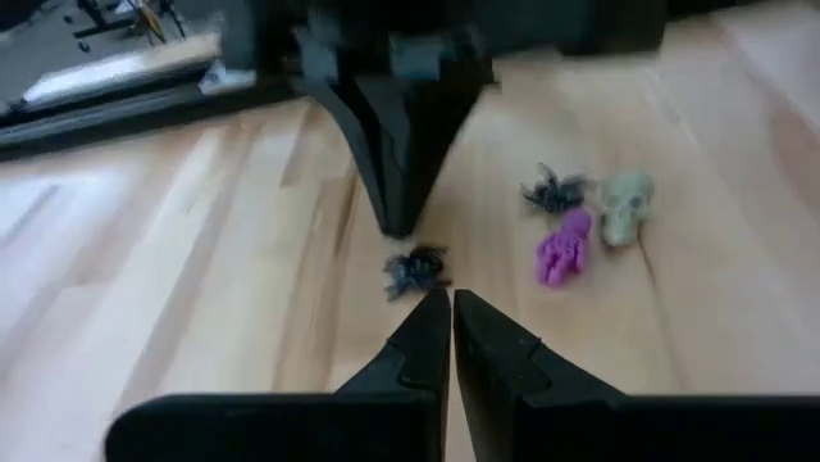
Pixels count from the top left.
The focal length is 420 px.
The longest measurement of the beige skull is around 1 inch.
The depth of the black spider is 7 inches.
